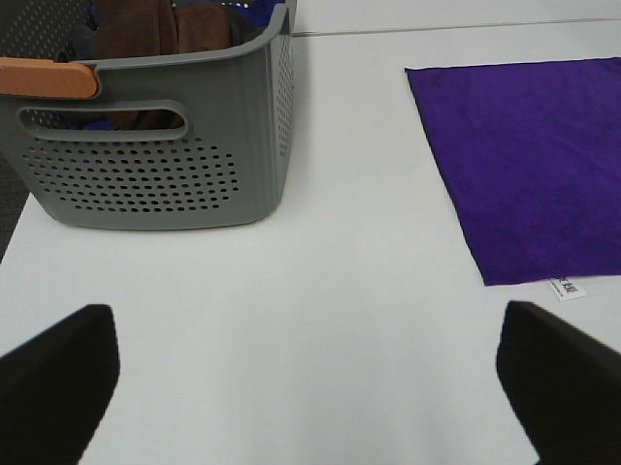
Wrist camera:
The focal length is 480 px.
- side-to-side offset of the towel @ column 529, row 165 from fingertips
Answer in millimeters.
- 234 millimetres to the right.
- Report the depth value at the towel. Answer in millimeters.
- 499 millimetres.
